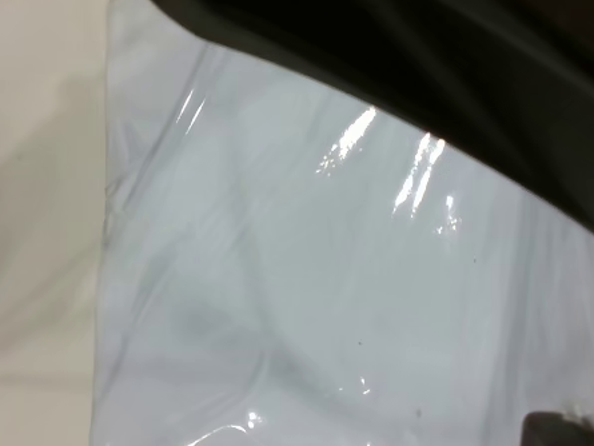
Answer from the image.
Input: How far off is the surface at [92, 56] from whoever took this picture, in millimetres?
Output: Maybe 383 millimetres.
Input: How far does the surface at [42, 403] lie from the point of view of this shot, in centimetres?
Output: The surface at [42, 403] sits about 31.7 centimetres away.
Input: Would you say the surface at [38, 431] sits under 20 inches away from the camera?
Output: yes
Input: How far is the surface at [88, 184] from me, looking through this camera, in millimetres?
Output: About 347 millimetres from the camera.
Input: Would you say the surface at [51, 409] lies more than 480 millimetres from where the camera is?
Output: no
